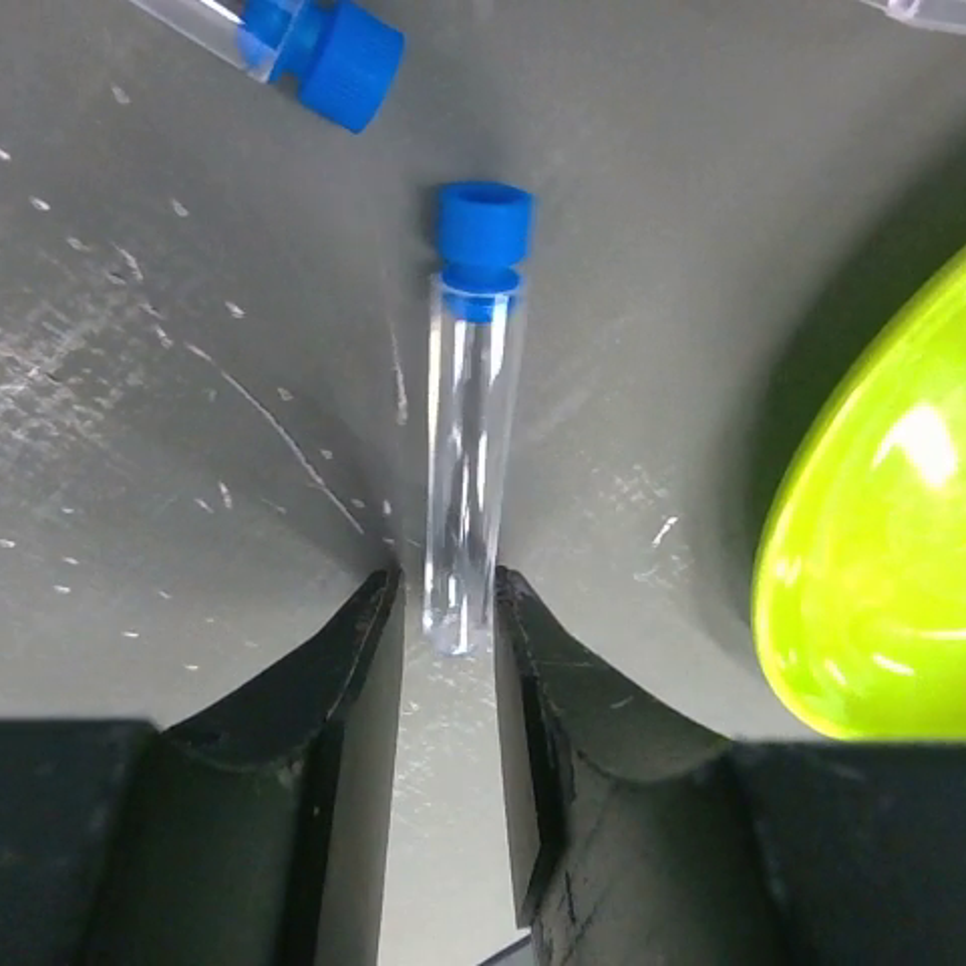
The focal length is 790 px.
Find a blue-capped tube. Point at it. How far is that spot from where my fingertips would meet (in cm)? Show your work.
Where the fingertips would meet: at (445, 585), depth ≈ 14.9 cm
Blue-capped tube: at (467, 463), depth ≈ 13.4 cm
Ahead = object depth - fingertip depth = 13.4 - 14.9 = -1.5 cm
Right of the fingertips ≈ 0.4 cm
Down from the fingertips ≈ -2.3 cm
Total distance = sqrt(ahead^2 + right^2 + down^2) = sqrt((-1.5)^2 + 0.4^2 + (-2.3)^2) = 2.8 cm
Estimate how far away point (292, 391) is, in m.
0.12
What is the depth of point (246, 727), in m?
0.07
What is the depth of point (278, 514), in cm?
13.7
